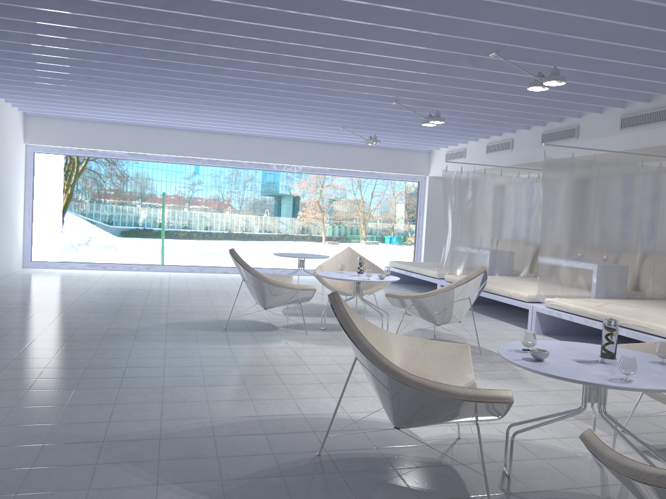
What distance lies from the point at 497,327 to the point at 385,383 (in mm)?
4299

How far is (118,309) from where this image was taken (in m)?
6.10

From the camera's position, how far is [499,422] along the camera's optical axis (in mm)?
3223

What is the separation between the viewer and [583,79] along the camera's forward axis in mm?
5291

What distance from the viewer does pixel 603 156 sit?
271 inches

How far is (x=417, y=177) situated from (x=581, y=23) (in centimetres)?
707

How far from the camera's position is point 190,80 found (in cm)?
606

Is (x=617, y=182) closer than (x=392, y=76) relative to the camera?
No

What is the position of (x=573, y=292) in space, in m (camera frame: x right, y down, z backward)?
(2.58, 0.46, -6.18)

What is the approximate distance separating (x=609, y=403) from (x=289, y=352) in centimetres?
231

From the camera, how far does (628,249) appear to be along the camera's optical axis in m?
6.32

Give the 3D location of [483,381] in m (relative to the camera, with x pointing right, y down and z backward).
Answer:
(1.06, 0.93, -4.07)

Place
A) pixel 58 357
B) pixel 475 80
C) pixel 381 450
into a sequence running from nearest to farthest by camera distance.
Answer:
pixel 381 450, pixel 58 357, pixel 475 80

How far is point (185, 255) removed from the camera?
11.7m

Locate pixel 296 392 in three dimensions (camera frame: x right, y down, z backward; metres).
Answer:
(-0.23, 0.89, -3.56)

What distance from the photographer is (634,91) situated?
19.2ft

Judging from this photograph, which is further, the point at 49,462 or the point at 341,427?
the point at 341,427

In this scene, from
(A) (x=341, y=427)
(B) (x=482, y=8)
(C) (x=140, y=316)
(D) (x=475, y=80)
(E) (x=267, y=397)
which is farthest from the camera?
(C) (x=140, y=316)

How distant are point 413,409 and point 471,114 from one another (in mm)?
5728

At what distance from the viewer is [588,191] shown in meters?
6.11

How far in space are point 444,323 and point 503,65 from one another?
7.65 ft

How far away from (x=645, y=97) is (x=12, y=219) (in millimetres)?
8551

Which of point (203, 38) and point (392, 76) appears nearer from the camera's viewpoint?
point (203, 38)
